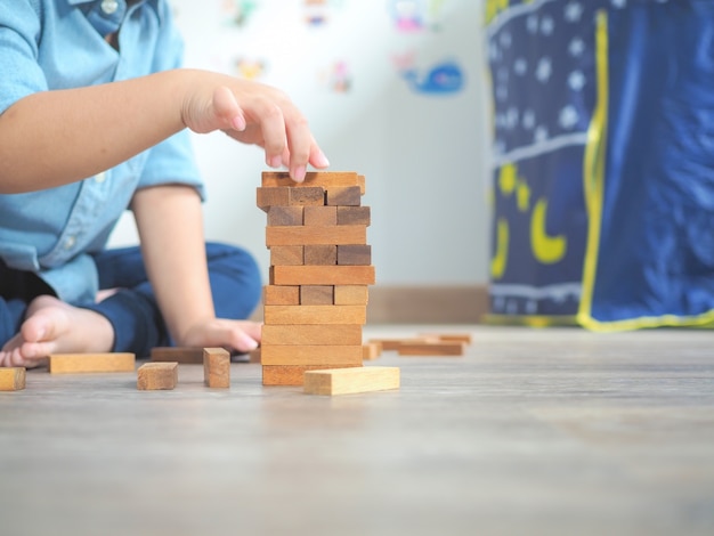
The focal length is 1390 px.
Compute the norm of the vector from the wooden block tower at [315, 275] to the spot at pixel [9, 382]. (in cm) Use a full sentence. The estimated distance from the spot at pixel [9, 382] to the wooden block tower at [315, 275] is 22 cm.
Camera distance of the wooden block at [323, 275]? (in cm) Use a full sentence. Relative to the camera, the wooden block at [323, 275] sits at a depth of 98 cm.
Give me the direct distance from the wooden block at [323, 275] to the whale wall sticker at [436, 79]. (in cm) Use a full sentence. As the crow flies, the wooden block at [323, 275] to the whale wall sticker at [436, 79] is 166 cm.
